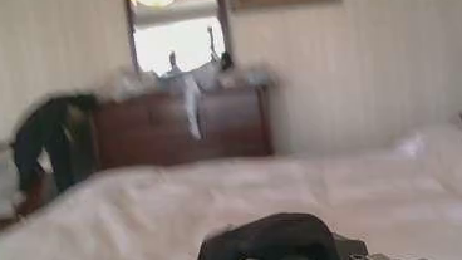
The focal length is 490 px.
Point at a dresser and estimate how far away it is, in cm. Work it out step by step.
Location: (141, 131)
Edge pixels: (93, 135), (267, 119)
Span in the image = √((267 - 93)² + (135 - 119)²) = 175 px
Physical span ≈ 113.6 cm
Distance = focal length · physical span / span in the image = 490 · 113.6 / 175 = 318.1 cm
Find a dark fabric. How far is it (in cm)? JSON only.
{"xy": [40, 132], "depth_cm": 282.4}
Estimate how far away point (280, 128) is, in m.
3.65
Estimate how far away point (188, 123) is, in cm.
315.9
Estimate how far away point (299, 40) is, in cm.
358.4
